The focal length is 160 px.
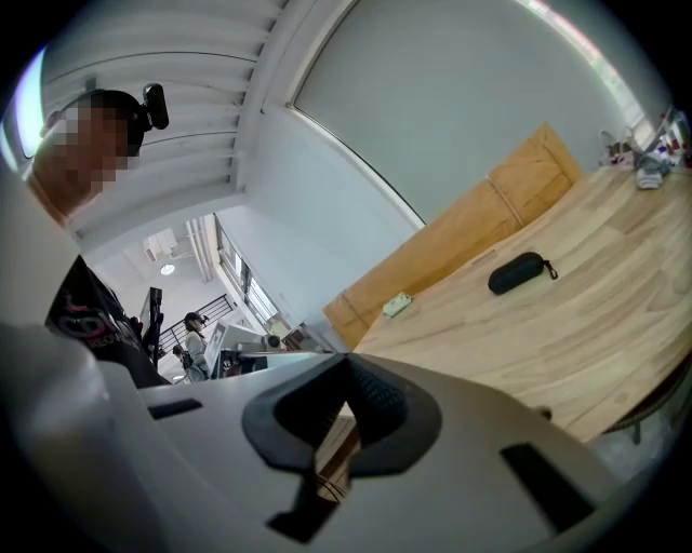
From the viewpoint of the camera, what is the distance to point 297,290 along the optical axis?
183.3cm

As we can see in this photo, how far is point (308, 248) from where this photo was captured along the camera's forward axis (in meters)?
1.42

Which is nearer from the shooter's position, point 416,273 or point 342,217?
point 416,273

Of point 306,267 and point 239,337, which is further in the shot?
point 306,267

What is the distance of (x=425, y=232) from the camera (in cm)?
75.4

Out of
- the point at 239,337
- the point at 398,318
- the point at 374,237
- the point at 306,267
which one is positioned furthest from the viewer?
the point at 306,267

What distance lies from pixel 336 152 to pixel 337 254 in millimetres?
708

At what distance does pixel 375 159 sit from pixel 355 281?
87.3 centimetres

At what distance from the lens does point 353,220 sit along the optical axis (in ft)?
3.38

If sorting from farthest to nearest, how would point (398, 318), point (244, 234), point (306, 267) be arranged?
1. point (244, 234)
2. point (306, 267)
3. point (398, 318)

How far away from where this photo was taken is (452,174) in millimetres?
709

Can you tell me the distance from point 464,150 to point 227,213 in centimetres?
310.5

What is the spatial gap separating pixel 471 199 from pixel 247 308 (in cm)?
571.0

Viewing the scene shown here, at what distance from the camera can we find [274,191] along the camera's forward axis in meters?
1.39

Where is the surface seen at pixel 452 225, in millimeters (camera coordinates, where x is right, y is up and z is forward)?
(497, 215, 662)

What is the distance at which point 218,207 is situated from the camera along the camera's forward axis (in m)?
1.58

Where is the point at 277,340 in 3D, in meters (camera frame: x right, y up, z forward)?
(-0.100, -0.102, 0.217)

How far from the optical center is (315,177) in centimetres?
105.9

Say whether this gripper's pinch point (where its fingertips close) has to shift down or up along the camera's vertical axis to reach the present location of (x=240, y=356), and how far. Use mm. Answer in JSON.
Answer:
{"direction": "down", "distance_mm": 49}

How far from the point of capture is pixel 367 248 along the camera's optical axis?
1.06 meters

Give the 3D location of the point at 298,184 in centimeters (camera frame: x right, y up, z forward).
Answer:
(-36.9, 69.2, 117.2)

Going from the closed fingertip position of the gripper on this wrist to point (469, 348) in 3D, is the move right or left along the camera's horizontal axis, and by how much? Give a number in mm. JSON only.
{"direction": "right", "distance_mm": 290}

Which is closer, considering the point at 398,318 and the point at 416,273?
the point at 398,318

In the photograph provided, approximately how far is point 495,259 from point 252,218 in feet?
7.49

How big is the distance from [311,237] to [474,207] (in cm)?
113.7

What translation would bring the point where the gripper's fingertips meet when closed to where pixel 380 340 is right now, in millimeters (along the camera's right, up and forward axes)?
(161, -258, 578)

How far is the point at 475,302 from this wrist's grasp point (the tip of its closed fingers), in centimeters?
50.2
